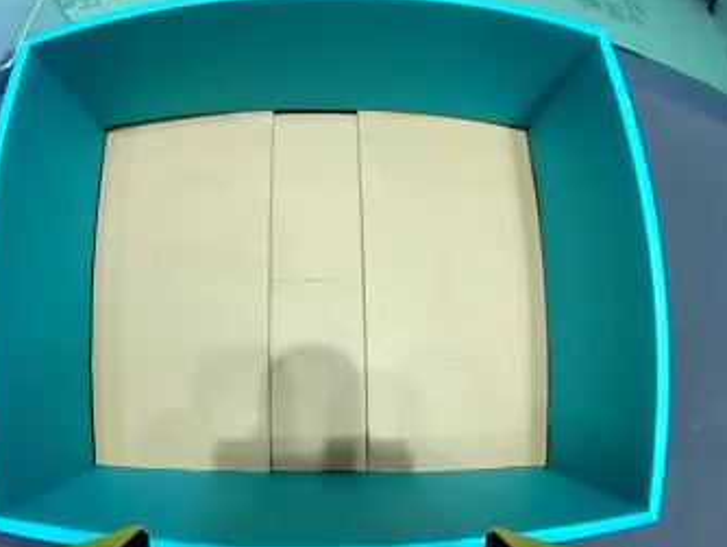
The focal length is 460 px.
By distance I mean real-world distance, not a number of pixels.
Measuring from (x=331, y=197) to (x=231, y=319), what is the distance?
115 mm

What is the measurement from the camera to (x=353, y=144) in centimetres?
35.0

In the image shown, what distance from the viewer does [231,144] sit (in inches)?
13.46

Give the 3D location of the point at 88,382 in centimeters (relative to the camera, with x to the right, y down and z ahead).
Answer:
(-20.7, 7.3, 29.5)

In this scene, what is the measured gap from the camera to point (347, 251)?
0.335m

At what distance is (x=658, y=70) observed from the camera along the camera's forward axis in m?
0.418

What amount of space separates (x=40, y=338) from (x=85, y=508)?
110mm

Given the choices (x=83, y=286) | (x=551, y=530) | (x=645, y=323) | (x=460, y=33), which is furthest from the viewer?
(x=83, y=286)

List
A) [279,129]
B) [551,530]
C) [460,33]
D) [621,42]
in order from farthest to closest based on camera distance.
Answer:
1. [621,42]
2. [279,129]
3. [460,33]
4. [551,530]

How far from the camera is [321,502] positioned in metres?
0.237

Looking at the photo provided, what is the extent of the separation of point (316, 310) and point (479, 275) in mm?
124

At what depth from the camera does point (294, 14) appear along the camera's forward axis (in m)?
0.237

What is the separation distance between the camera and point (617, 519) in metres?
0.187

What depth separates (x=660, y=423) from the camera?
0.199m

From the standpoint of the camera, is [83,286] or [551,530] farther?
[83,286]

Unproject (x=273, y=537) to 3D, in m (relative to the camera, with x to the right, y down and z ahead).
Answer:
(-0.041, 0.119, 0.183)

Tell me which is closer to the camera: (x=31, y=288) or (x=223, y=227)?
(x=31, y=288)

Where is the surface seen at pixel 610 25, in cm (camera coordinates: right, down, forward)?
(28.1, -30.3, 42.2)

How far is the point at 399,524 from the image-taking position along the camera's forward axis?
0.663ft

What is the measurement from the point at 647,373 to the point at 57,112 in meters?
0.391

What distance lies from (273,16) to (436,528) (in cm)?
29.0

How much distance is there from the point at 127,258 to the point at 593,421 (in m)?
0.351
